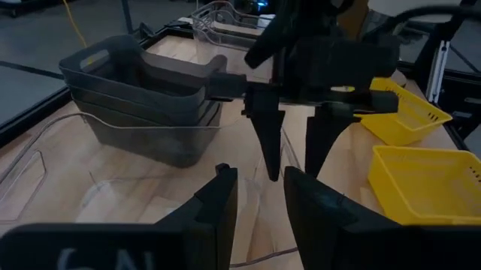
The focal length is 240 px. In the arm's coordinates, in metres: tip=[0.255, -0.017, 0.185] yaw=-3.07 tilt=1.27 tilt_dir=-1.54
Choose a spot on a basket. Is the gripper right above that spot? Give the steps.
Basket: pixel (425, 180)
Spot straight below the gripper: below the image
Error right in the image ≈ 0.296 m
Error up in the image ≈ 0.183 m
Image right, in the arm's axes = (cos(yaw), sin(yaw)) = (cos(-3.07), sin(-3.07)) = (-0.997, -0.072)
Image up, in the arm's axes = (-sin(yaw), cos(yaw)) = (0.072, -0.997)
Move = error right * image right + error up * image up = 0.296 * (-0.997, -0.072) + 0.183 * (0.072, -0.997) = (-0.282, -0.204) m
Target = tip + move = (0.255, -0.017) + (-0.282, -0.204) = (-0.027, -0.221) m
Distance to move = sqrt((-0.282)^2 + (-0.204)^2) = 0.348 m
Lined up (within 0.02 m)? 0.348 >= 0.02, so no
